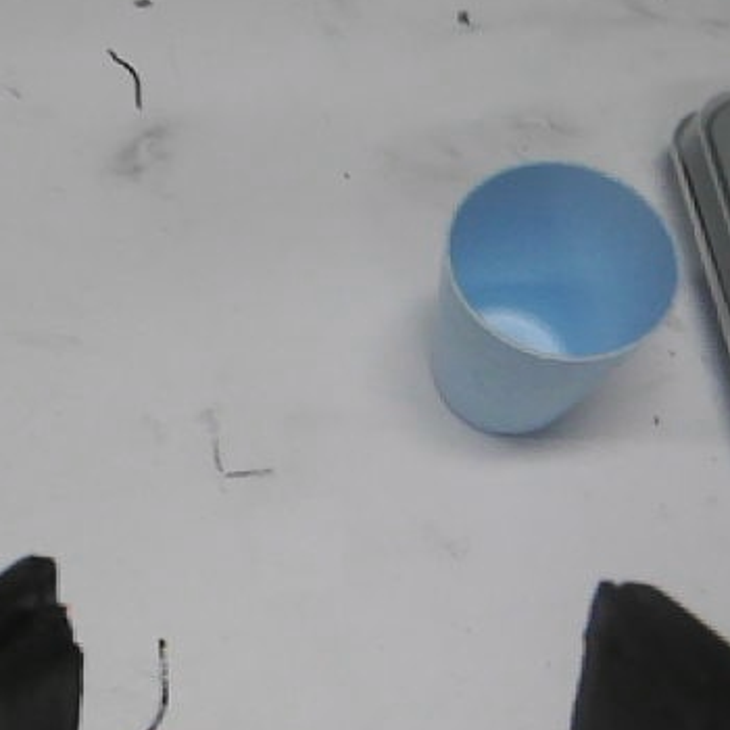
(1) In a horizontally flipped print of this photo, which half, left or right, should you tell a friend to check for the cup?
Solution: Left
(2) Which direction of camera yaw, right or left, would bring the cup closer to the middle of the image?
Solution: Right
